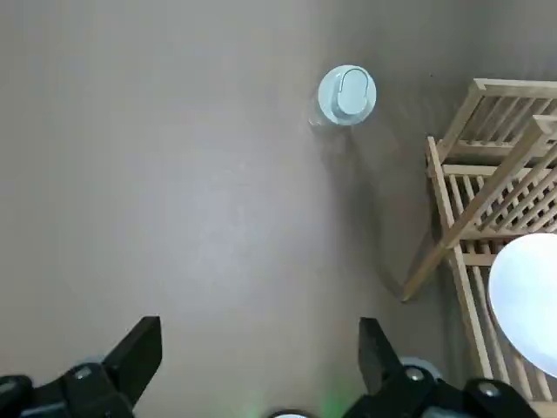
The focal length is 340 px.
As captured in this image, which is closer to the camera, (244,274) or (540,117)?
(540,117)

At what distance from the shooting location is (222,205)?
61.2 centimetres

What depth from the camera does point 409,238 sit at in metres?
0.62

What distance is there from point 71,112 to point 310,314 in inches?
22.21

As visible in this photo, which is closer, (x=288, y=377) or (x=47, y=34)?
(x=47, y=34)

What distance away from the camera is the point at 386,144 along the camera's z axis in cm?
58.6

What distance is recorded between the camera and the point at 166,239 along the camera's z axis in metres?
0.63

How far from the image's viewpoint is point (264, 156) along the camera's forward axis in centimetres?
59.2

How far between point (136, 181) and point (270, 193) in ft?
0.79

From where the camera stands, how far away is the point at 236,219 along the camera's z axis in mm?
617

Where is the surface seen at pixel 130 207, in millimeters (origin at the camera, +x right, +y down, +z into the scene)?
(-271, -11, 613)

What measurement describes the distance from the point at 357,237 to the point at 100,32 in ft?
1.83

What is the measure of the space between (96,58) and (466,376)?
2.989ft

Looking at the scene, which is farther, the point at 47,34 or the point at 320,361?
the point at 320,361

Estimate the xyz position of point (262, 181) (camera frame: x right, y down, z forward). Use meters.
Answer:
(-0.031, -0.057, 0.602)

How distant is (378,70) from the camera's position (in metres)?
0.56

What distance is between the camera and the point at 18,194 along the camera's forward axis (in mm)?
609

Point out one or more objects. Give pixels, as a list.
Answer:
- tall clear bottle [345, 95]
